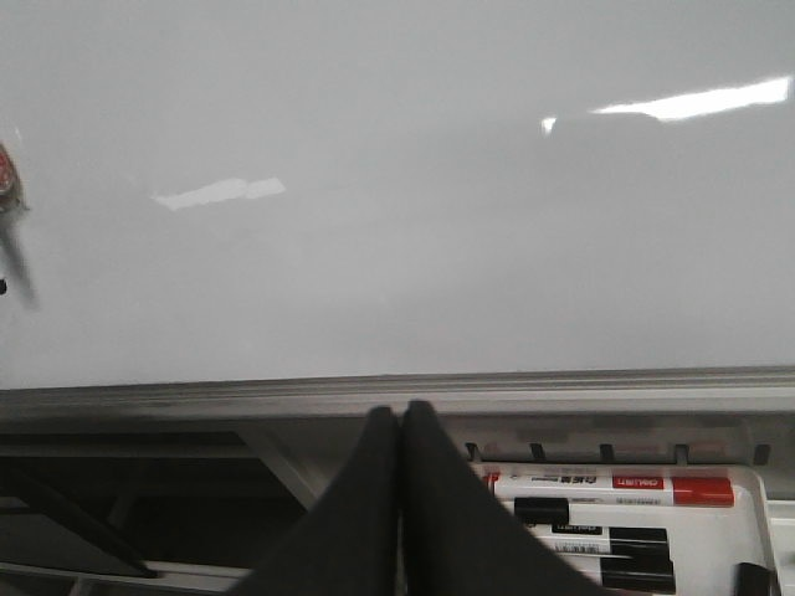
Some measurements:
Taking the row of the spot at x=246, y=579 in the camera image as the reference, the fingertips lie above it.
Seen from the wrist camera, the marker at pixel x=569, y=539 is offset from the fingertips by 97 millimetres to the right.
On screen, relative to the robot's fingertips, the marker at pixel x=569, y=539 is lower.
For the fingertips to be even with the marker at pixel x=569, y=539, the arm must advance 177 millimetres.
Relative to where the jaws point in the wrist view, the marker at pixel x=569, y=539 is 189 millimetres down.
